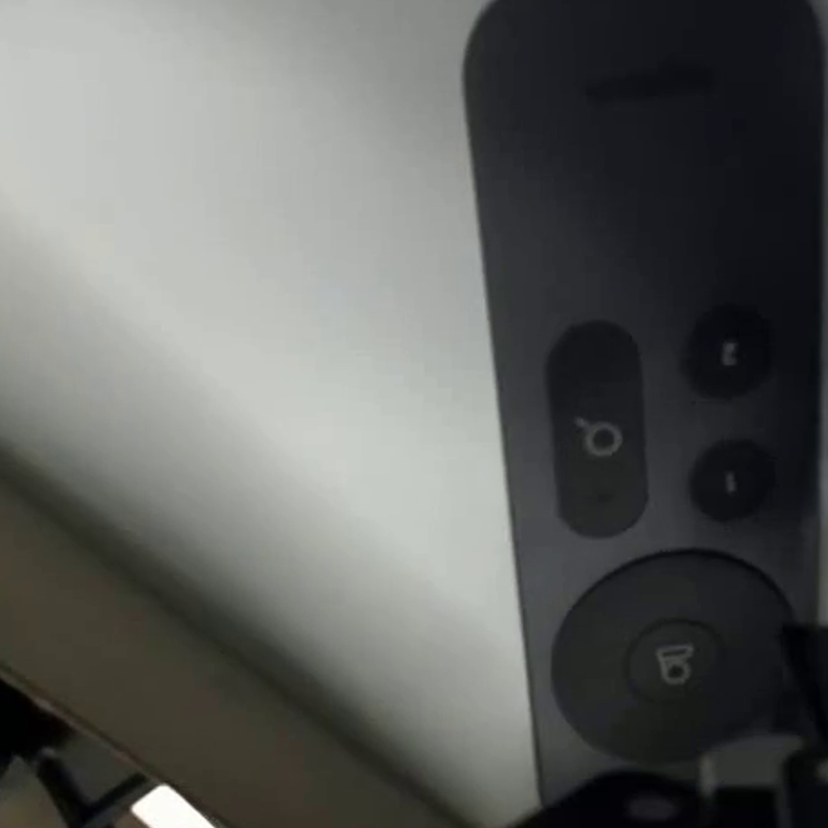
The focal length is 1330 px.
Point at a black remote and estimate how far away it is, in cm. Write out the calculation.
Location: (654, 218)
Opposite edges: (499, 392), (822, 358)
Apparent size = sqrt((822 - 499)^2 + (392 - 358)^2) = 325 px
Real size: about 4.6 cm
Distance = focal length * real size / apparent size = 1330 * 4.6 / 325 = 18.8 cm
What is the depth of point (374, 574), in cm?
19.9
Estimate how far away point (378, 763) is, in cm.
21.3
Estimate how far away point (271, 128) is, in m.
0.167
